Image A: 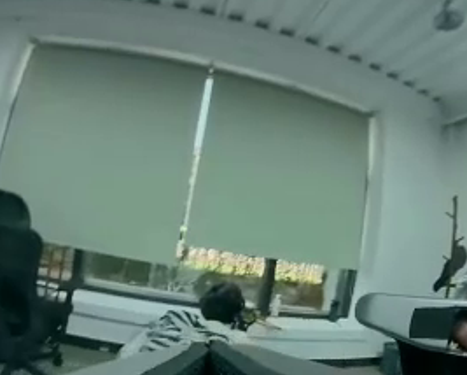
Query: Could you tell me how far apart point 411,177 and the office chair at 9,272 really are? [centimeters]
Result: approximately 326 centimeters
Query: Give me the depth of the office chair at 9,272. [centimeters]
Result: approximately 81 centimeters
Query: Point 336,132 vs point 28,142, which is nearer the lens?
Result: point 28,142
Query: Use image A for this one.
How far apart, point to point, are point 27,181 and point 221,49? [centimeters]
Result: approximately 202 centimeters
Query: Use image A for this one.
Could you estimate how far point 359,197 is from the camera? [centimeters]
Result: approximately 255 centimeters
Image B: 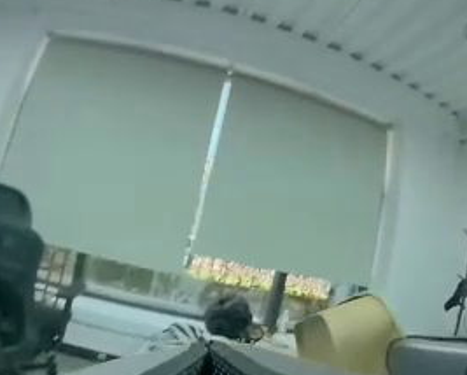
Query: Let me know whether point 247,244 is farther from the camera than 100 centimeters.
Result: yes
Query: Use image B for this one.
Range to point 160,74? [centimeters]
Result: approximately 214 centimeters
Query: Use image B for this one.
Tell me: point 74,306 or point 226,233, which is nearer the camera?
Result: point 74,306
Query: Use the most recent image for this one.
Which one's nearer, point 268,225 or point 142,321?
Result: point 142,321
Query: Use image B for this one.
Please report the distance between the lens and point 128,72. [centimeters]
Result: approximately 208 centimeters
